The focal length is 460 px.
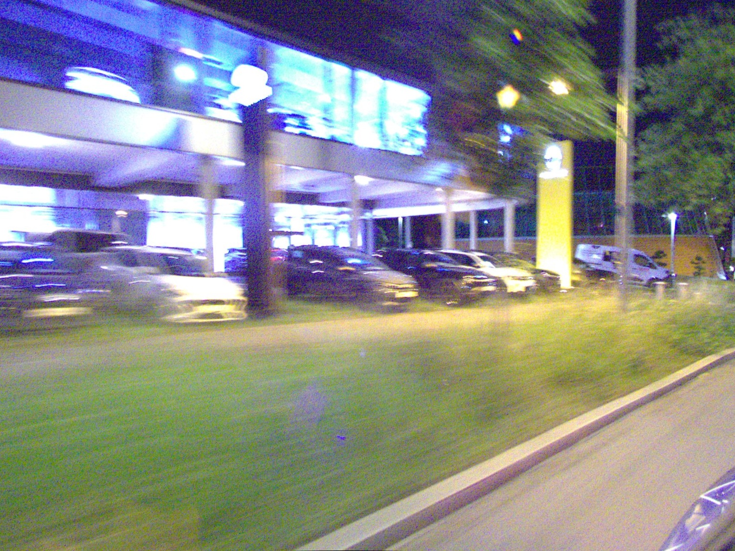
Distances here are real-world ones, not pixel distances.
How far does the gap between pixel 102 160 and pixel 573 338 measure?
16.6 m

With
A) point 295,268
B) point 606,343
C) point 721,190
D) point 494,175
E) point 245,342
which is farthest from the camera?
point 721,190

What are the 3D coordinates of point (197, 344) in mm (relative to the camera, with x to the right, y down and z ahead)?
(-2653, 1038, 7030)

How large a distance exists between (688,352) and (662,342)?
55cm

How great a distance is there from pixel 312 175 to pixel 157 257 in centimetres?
1048

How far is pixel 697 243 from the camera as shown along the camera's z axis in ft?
160

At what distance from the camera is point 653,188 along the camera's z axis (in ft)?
60.4

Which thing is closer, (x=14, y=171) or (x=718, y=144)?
(x=718, y=144)

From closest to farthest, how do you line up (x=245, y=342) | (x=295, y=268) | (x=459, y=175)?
(x=459, y=175)
(x=245, y=342)
(x=295, y=268)

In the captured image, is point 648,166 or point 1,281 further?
point 648,166

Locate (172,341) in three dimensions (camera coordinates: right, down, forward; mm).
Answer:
(-3125, 1019, 7212)

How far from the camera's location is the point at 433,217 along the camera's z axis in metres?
53.6

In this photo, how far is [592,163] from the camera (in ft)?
158

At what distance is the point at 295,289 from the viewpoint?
13.6 meters

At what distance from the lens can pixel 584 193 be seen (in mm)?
51731

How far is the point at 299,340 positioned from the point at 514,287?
1026cm

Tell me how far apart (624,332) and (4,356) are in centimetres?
875

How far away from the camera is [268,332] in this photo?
839 cm

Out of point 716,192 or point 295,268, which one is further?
point 716,192

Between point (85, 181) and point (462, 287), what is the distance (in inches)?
637

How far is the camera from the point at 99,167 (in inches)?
694

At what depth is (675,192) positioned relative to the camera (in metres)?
14.8

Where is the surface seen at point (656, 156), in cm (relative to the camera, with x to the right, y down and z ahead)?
(981, -390, 1590)
